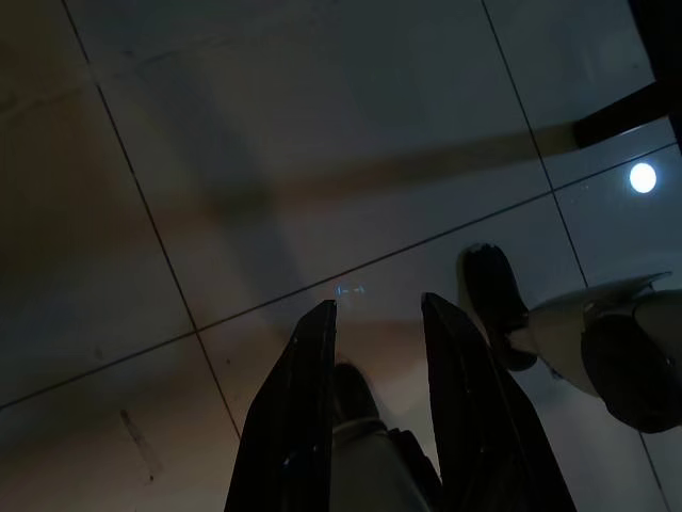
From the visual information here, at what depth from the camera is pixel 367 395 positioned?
2.028 feet

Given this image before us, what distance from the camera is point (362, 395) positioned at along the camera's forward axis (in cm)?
61.0

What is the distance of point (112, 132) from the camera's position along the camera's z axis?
63.3 cm

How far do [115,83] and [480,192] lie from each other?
0.566 m

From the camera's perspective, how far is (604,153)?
2.185ft

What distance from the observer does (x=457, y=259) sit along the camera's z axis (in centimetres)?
64.9

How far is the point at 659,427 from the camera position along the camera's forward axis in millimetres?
302

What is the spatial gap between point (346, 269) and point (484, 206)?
0.751ft

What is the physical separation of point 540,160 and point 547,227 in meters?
0.104

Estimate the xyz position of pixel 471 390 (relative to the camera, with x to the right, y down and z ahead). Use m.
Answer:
(0.023, 0.023, 0.076)

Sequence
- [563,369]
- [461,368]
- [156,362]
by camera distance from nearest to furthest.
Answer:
1. [461,368]
2. [563,369]
3. [156,362]

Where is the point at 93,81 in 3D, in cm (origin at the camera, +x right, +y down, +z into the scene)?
(-36.8, -26.0, 63.0)

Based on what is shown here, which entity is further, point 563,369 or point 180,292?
point 180,292

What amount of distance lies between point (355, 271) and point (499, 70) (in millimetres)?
384

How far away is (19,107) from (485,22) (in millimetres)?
710

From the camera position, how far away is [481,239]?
0.651 m

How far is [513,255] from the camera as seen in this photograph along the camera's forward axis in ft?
2.140

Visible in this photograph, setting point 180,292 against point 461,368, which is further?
point 180,292

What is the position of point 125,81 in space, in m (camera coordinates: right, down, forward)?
(-0.323, -0.261, 0.634)

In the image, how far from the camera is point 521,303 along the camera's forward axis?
648 mm

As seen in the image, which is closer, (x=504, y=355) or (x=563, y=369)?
(x=563, y=369)

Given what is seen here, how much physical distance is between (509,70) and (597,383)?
0.507 m

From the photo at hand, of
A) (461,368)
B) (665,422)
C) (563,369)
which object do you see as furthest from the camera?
(563,369)
